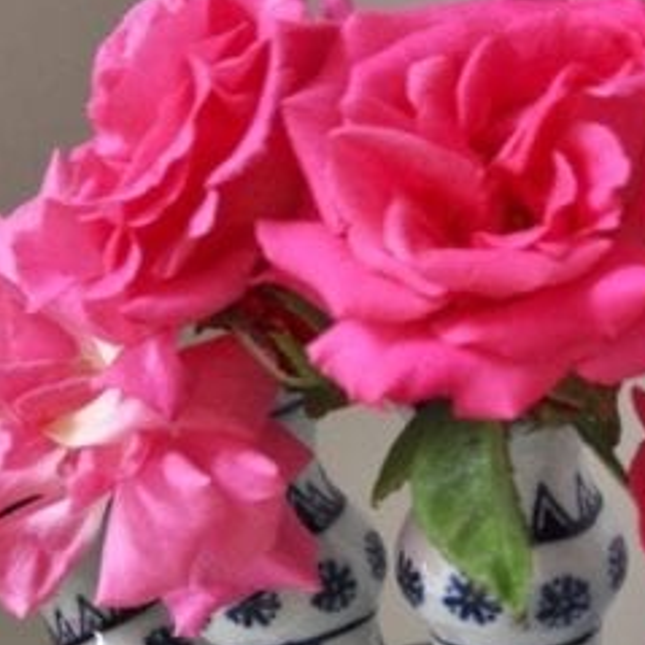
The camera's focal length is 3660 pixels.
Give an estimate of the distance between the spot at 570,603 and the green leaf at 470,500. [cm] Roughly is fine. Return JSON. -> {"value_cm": 5}
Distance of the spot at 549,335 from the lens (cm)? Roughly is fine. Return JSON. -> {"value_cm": 52}
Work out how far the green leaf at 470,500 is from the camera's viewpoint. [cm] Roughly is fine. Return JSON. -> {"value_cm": 55}
